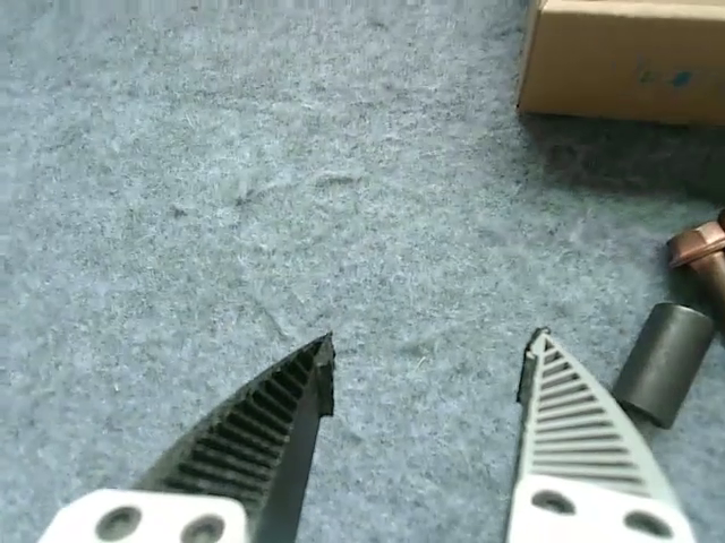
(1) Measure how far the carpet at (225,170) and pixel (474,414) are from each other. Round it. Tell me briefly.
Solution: Looks like 13 cm.
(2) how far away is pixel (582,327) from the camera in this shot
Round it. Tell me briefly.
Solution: Pixel (582,327) sits about 17 cm away.
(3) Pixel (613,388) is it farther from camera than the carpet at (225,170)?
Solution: no
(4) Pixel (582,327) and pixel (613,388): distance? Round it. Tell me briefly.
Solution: Estimated: 2 cm.
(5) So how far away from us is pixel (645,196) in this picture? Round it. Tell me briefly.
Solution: It's 18 cm away.
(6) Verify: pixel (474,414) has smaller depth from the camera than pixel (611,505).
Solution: no
